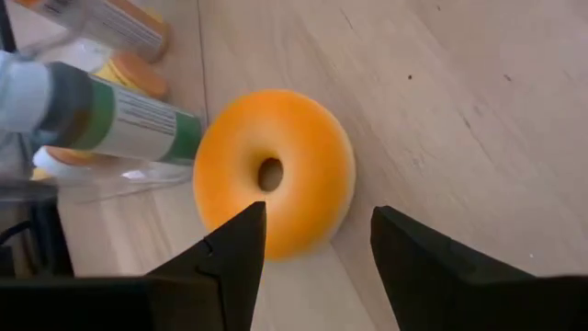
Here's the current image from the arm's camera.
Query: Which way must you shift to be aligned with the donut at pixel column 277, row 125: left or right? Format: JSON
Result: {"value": "left"}
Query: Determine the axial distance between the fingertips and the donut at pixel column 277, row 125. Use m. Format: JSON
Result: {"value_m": 0.043}
